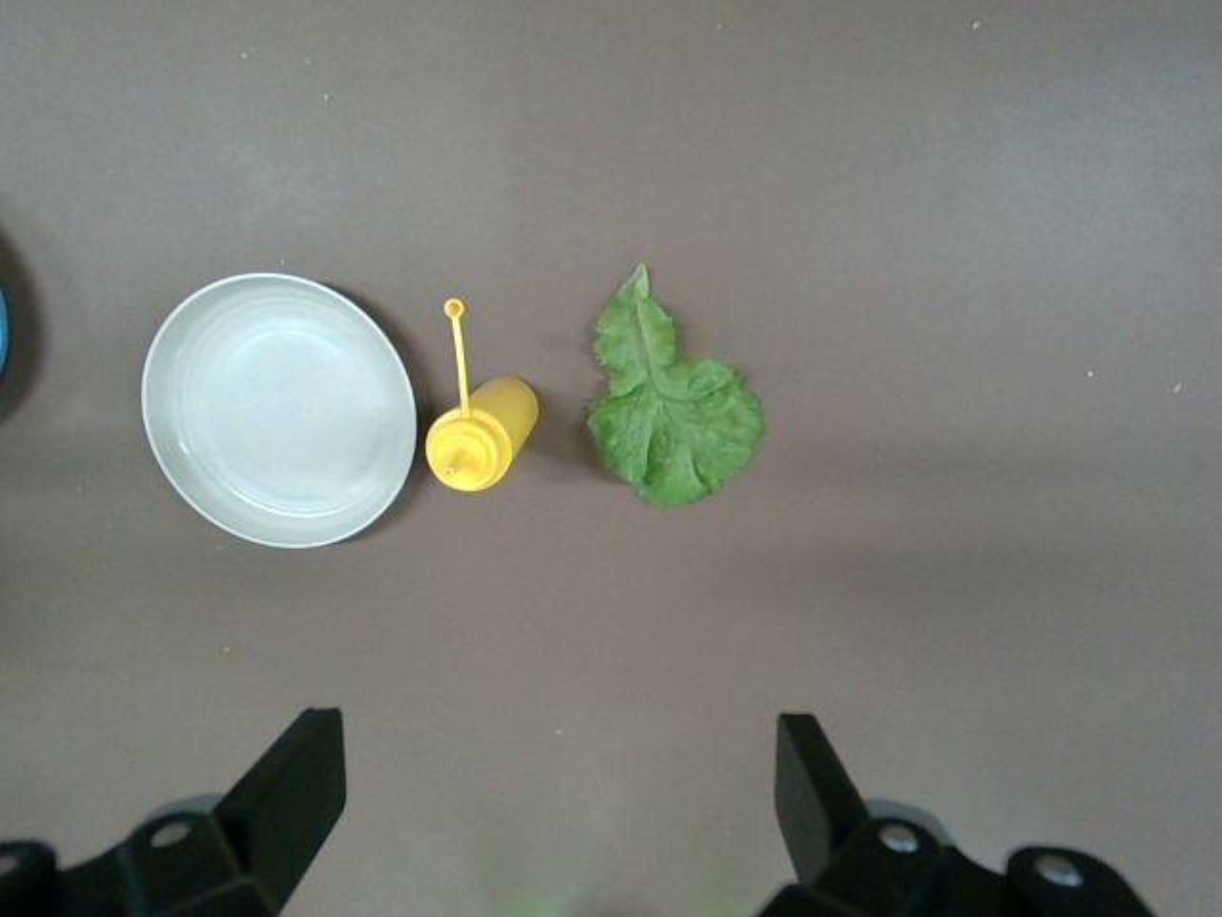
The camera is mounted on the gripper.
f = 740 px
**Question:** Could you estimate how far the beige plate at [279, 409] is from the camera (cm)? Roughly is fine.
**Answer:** It's 54 cm away.

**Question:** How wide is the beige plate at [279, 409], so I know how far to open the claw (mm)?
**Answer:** 198 mm wide.

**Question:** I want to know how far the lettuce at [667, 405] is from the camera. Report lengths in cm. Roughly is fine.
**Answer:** Approximately 53 cm.

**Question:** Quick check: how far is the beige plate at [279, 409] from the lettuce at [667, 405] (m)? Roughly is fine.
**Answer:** Roughly 0.29 m.

